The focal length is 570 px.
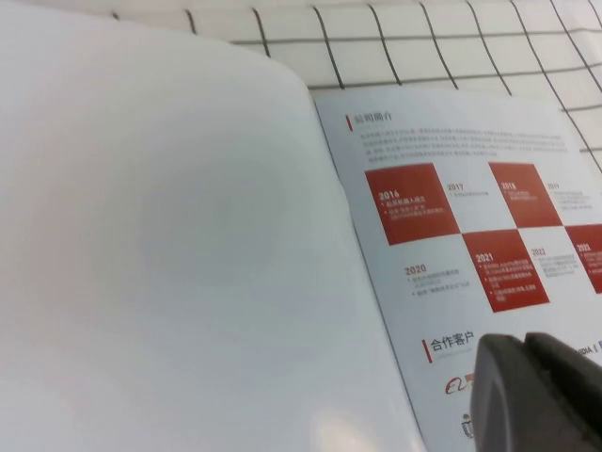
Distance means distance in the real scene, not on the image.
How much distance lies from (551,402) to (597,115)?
19.30 inches

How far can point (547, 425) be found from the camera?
3.09 inches

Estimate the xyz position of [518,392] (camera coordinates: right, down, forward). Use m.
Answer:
(0.034, 0.024, 0.088)

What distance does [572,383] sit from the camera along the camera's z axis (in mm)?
91

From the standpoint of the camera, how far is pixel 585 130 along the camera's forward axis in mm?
486

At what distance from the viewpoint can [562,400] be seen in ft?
0.279

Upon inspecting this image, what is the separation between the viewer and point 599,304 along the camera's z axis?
0.376 meters

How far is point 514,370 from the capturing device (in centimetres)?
9.4

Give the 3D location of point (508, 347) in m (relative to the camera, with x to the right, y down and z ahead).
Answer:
(0.038, 0.021, 0.103)

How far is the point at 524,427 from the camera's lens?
0.258ft

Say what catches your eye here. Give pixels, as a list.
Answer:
- red squares (410, 201)

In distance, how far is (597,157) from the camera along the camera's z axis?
0.472 metres
